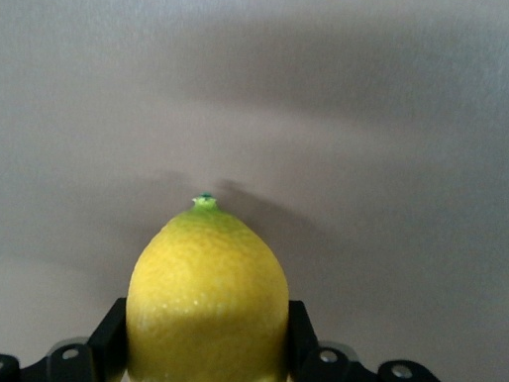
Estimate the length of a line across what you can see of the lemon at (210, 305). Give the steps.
Physical span ≈ 5.6 cm
Endpoints: (127, 305), (287, 305)
Span in the image = 287 - 127 = 160 px
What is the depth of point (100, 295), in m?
0.201
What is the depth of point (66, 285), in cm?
20.1
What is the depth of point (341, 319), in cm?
19.3
